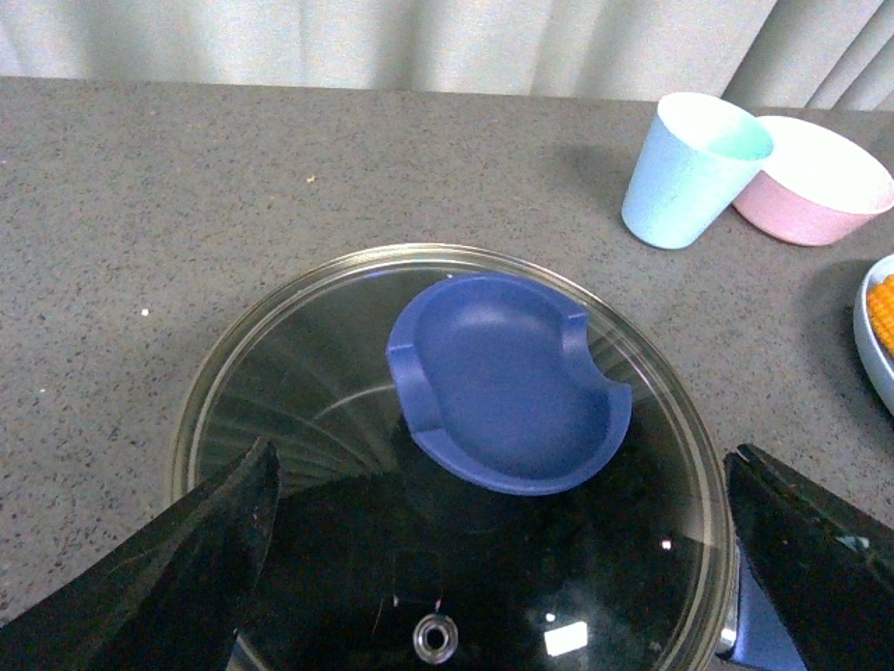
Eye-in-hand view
Q1. If I wanted my jaws lined up with the lid knob, how far would I slide sideways? In millimetres, please.
A1. 7 right

Q2. How much does the wrist need to advance for the fingertips to be even with the lid knob? In millimetres, please.
A2. 37

